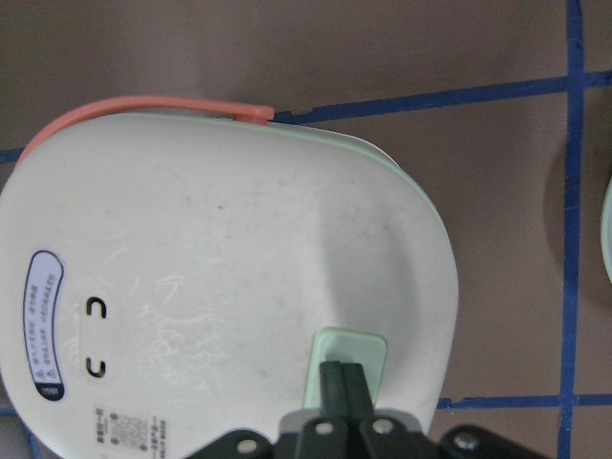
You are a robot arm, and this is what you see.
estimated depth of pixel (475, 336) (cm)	33.8
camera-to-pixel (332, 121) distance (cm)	31.3
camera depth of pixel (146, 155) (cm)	15.5
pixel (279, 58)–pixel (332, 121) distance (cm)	5.7
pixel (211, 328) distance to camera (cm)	15.8
